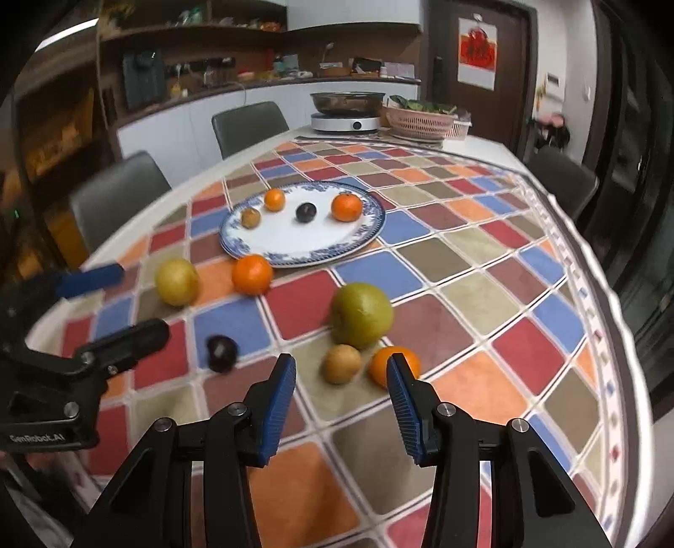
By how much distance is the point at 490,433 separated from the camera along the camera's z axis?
0.068 metres

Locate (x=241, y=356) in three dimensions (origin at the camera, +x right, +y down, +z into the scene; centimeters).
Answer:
(-8.0, 5.4, 19.5)

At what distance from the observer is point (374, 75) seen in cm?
148.9

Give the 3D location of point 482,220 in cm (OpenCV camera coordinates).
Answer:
(21.7, -10.7, 34.5)

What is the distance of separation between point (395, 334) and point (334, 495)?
134mm

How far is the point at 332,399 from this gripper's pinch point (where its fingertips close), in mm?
58

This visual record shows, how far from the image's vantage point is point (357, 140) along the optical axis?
0.683 metres

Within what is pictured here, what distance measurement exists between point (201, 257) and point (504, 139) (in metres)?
2.523

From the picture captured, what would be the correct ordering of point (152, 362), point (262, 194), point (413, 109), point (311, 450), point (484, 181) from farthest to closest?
point (413, 109)
point (484, 181)
point (262, 194)
point (152, 362)
point (311, 450)

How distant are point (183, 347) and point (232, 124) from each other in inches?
36.47

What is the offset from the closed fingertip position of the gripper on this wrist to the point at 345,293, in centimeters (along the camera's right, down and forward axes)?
(0.2, -3.4, 5.5)

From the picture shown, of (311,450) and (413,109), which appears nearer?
(311,450)

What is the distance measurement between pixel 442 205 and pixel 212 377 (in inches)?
15.11

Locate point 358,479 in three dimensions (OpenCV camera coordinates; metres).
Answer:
(0.011, 0.117, 0.130)

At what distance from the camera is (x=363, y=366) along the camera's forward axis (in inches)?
7.44

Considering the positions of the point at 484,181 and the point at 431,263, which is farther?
the point at 484,181

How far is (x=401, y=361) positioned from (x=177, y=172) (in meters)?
1.237

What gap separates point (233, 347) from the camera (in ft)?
0.594

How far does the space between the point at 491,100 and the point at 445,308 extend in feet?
7.925

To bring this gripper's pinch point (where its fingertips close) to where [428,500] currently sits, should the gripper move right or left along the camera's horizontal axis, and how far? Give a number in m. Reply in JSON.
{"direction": "right", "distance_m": 0.054}

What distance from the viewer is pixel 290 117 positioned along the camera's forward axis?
1559mm

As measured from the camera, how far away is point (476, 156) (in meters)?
0.634

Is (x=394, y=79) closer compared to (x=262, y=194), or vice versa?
(x=262, y=194)

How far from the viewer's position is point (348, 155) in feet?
1.839

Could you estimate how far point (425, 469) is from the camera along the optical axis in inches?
5.18

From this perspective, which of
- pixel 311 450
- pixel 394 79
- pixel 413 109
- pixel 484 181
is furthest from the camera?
pixel 394 79

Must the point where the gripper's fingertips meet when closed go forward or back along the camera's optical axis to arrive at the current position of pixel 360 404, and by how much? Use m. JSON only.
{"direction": "forward", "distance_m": 0.039}
